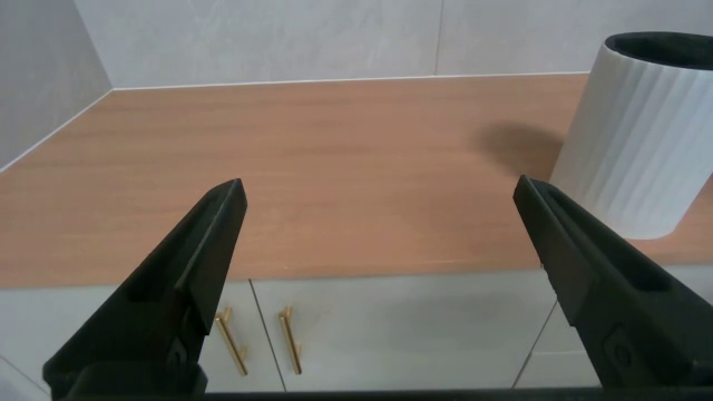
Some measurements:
Please compute the straight-line distance between the point at 691,37 and the grey cabinet fronts at 390,335. (in centimeters) No need to be exact. Format: JSON
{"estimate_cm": 51}
For this image, determine the depth of the grey cabinet fronts at 390,335. (in centimeters) No need to be exact. Format: JSON
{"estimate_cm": 51}
Depth reading at the point at 697,163? (in centimeters) No need to be exact. Format: JSON
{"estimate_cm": 36}
What's the camera's distance to the point at 691,37? (in centimeters) No need to be exact. Format: JSON
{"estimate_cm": 40}
please estimate depth for the point at 484,273
(in centimeters) No need to be exact. Format: JSON
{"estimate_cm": 41}
Which is more close to camera, the point at 449,55 or the point at 442,131? Format: JSON
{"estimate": "point at 442,131"}
